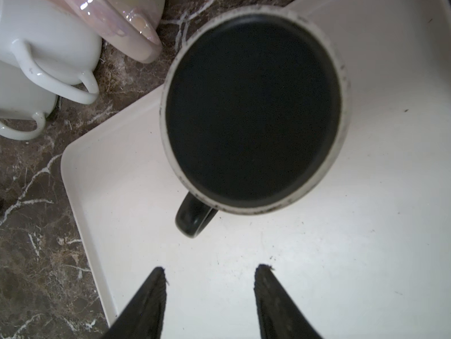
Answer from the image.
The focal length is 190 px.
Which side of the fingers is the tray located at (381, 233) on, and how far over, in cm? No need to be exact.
The side-to-side move that centers the gripper on the tray located at (381, 233) is 13 cm to the right.
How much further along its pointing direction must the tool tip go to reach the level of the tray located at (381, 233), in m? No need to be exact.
Projected onto the approach axis, the distance from the fingertips to the tray located at (381, 233) comes to 0.05 m.
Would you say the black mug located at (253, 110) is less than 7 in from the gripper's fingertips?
Yes
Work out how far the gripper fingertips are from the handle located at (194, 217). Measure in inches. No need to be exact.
The distance from the fingertips to the handle located at (194, 217) is 1 in.
